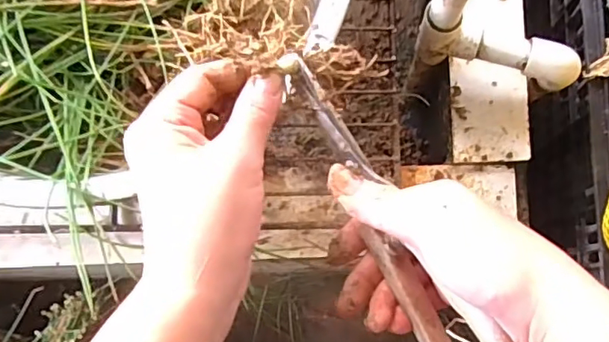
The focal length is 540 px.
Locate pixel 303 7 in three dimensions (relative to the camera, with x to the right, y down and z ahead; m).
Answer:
(0.001, -0.122, 0.427)

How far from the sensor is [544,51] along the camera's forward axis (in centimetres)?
45.2

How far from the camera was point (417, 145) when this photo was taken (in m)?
0.621

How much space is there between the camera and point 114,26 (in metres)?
0.446

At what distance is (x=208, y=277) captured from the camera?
25.2 centimetres

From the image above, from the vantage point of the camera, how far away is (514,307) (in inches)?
9.10

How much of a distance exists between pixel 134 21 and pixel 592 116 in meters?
0.400

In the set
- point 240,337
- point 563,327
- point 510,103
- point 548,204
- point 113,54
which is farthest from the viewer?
point 240,337

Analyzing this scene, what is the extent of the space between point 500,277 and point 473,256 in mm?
15

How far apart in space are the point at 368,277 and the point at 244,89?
12.4 centimetres

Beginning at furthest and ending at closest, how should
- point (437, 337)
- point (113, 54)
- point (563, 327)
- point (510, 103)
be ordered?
point (510, 103) > point (113, 54) > point (437, 337) > point (563, 327)

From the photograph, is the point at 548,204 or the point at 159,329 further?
the point at 548,204

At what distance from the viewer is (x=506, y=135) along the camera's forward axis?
485 mm

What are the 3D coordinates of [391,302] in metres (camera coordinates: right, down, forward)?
(0.050, 0.075, 0.298)

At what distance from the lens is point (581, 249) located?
51.0 cm

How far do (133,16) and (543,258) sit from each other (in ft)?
1.146

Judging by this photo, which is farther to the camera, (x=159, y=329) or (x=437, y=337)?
(x=437, y=337)

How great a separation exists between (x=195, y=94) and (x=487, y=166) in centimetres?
29.5

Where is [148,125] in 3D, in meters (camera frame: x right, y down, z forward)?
(-0.075, -0.021, 0.284)

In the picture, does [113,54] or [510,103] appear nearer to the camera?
[113,54]

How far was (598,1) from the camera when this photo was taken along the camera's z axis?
1.645 ft

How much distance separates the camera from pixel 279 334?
728mm

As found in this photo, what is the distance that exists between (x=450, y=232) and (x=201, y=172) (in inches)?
4.78
